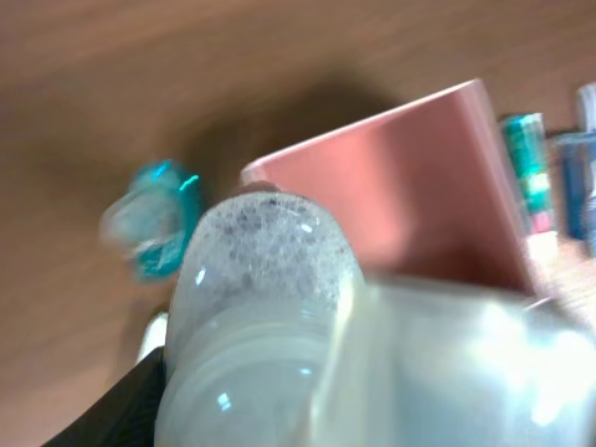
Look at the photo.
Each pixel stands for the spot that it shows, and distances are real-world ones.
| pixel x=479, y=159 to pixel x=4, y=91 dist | 44 cm. |
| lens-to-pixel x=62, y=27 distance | 37 cm. |
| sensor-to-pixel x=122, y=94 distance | 38 cm. |
